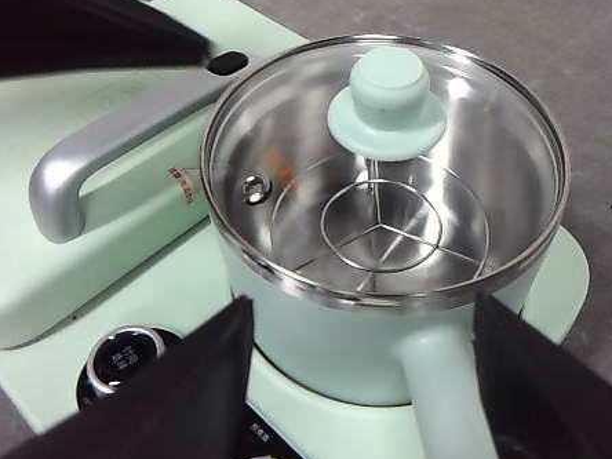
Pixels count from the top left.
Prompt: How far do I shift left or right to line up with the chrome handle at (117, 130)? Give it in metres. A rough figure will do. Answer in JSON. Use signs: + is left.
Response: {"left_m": 0.12}

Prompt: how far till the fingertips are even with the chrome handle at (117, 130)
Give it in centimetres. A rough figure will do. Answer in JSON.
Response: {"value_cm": 18}

